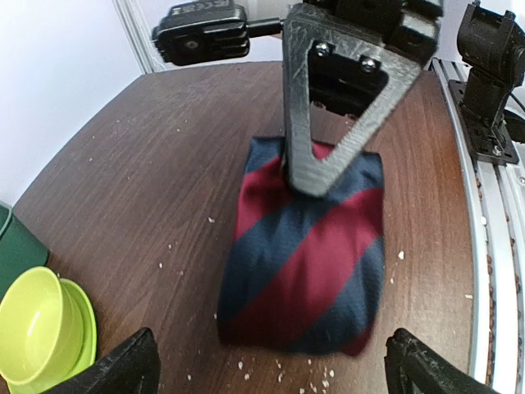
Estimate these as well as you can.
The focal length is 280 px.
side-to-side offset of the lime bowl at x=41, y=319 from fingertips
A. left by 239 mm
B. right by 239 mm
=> A.
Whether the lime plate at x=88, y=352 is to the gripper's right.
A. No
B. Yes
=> A.
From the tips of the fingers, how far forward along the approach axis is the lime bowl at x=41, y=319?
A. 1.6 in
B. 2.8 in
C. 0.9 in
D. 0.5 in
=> B.
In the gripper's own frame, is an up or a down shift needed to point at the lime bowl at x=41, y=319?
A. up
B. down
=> B.
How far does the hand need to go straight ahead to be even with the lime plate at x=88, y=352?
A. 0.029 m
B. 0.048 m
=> B.
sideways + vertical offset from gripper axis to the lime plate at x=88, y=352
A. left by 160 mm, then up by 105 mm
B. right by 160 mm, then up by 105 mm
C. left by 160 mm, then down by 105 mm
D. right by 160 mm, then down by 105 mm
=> C.
